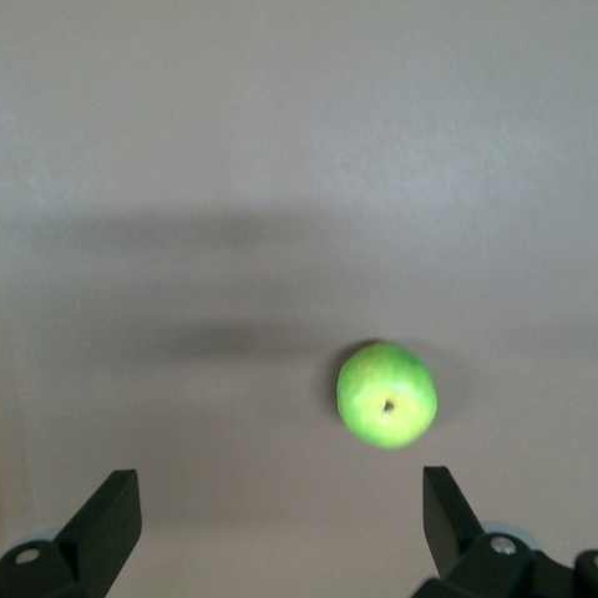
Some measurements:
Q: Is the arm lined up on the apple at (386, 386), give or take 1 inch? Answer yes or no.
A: no
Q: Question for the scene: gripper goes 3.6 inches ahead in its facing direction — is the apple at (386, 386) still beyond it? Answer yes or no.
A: yes
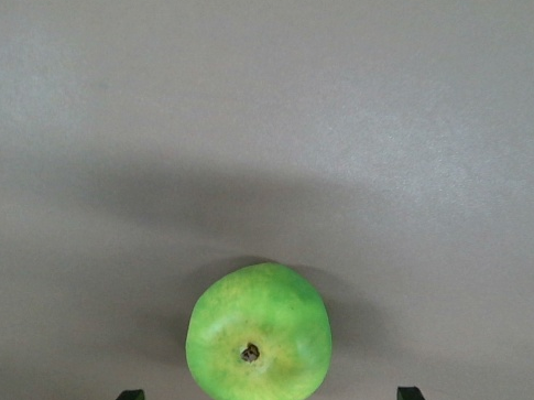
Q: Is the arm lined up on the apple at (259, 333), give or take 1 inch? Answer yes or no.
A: yes
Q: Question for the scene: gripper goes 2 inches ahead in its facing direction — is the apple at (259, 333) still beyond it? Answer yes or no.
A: no
